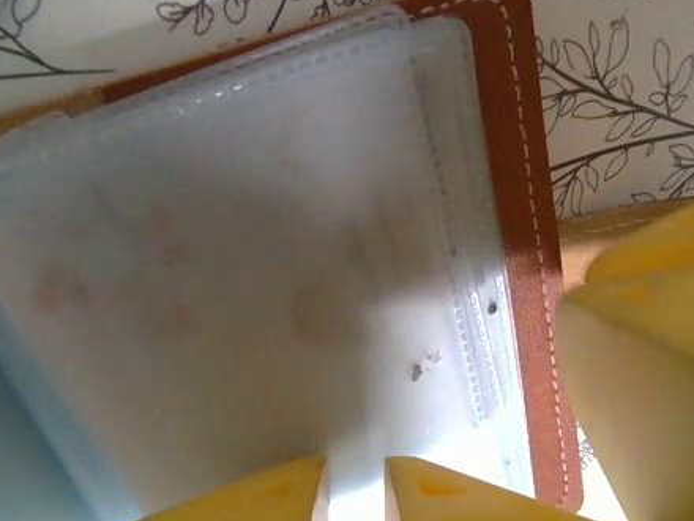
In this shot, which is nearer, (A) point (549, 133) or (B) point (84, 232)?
(B) point (84, 232)

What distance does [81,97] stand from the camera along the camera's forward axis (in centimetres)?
7.5

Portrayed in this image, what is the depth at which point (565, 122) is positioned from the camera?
0.098 m

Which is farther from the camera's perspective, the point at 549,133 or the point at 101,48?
the point at 549,133

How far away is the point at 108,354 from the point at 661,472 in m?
0.067

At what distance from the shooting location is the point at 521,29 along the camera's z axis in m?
0.089

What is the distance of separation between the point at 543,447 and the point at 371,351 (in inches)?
1.83

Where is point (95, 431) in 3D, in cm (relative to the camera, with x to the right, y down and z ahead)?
(-3.5, 2.4, 8.5)

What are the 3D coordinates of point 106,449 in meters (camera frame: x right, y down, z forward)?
(-0.034, 0.027, 0.086)

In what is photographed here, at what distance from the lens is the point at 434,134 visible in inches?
3.45

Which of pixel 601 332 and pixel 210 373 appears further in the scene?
pixel 210 373

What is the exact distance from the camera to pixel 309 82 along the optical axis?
0.262 feet

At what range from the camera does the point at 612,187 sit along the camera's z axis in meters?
0.106

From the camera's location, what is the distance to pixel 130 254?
79mm

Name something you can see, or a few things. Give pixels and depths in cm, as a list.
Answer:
- frosted sleeve page [231, 273]: 8.3 cm

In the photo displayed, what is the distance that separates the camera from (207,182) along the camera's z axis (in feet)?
0.259

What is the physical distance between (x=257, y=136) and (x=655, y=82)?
0.068 m

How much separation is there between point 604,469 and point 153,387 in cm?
5.9
